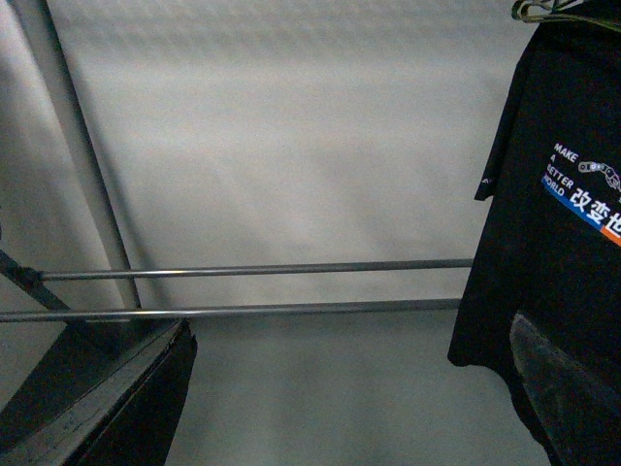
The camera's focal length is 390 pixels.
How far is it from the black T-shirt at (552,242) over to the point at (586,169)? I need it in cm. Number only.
14.1
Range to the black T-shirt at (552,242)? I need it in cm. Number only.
66.2
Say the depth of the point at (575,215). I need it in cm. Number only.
60.3
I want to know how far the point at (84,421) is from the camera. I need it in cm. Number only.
6.5
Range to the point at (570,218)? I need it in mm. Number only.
615
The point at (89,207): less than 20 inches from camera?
nope
